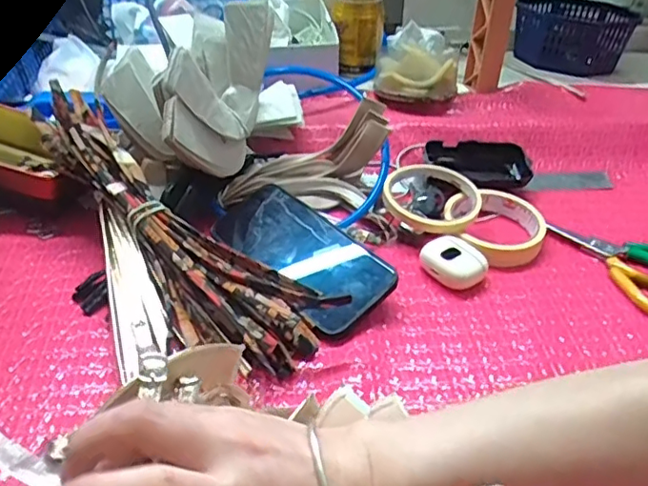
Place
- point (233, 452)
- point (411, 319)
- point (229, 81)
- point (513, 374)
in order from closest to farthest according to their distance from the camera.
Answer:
point (233, 452) → point (513, 374) → point (411, 319) → point (229, 81)

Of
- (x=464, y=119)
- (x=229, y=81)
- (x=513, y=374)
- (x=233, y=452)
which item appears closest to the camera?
(x=233, y=452)

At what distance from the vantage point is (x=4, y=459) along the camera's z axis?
10.50 inches

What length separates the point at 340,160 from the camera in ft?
1.956

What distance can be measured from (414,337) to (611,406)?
0.671ft

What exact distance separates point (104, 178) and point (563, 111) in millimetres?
524

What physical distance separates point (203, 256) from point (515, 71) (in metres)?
0.565

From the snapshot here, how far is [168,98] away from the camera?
1.633 feet

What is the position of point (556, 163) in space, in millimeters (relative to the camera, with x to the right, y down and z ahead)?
(255, -87, 655)

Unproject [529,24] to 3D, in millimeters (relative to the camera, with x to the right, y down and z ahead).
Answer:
(280, -298, 813)

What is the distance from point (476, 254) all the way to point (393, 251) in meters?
0.073

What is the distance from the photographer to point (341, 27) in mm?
742

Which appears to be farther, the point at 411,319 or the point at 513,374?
the point at 411,319

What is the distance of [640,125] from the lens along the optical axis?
2.188 ft

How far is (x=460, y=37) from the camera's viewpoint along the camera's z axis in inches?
34.69

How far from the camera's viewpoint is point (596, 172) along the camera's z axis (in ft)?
2.112

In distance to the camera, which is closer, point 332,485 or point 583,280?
point 332,485

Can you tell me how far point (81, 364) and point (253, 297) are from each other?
0.127 m

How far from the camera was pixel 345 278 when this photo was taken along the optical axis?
0.464 m

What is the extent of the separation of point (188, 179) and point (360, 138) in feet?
0.547

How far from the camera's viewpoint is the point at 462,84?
741 millimetres

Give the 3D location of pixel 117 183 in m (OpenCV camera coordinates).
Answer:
(-0.162, -0.047, 0.469)
